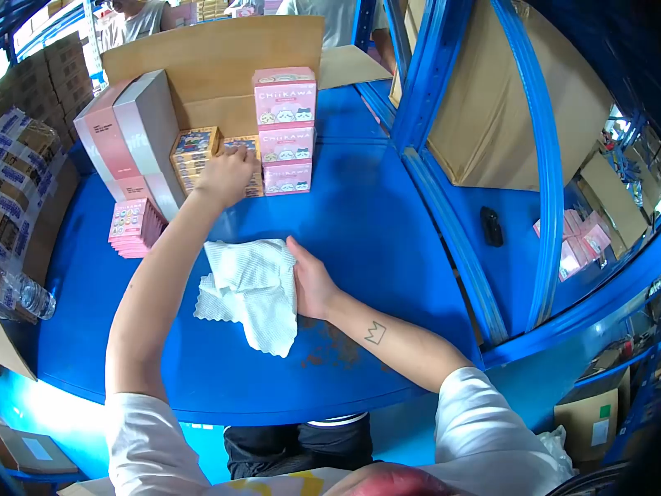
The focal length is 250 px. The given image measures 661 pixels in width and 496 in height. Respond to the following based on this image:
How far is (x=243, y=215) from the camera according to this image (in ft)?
1.58

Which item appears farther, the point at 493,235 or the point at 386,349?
the point at 493,235

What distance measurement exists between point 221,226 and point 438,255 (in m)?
0.44

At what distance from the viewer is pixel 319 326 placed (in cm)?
37.8

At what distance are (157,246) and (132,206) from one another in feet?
0.69

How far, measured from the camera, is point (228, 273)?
0.35 meters

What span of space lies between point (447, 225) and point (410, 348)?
0.32 metres

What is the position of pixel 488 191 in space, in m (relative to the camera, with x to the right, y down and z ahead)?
(0.442, -0.150, 0.596)

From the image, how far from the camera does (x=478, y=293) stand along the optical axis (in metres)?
0.43

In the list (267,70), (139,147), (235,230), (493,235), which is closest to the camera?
(139,147)

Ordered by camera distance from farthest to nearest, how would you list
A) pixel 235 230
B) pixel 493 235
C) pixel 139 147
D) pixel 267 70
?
pixel 493 235
pixel 235 230
pixel 267 70
pixel 139 147

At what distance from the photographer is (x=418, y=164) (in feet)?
2.07

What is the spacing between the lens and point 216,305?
0.37 m

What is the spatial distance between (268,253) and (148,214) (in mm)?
236

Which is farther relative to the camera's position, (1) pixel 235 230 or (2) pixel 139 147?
(1) pixel 235 230

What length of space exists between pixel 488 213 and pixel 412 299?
33.7 cm

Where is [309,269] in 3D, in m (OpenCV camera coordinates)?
(-0.029, 0.030, 0.351)

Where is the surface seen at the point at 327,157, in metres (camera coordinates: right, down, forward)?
(-0.006, -0.225, 0.605)

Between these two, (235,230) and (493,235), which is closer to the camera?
(235,230)

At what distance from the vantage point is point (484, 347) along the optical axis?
1.233 ft

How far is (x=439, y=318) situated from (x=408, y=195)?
0.956 feet

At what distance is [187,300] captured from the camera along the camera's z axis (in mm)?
360

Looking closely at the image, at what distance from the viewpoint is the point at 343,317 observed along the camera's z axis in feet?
1.16
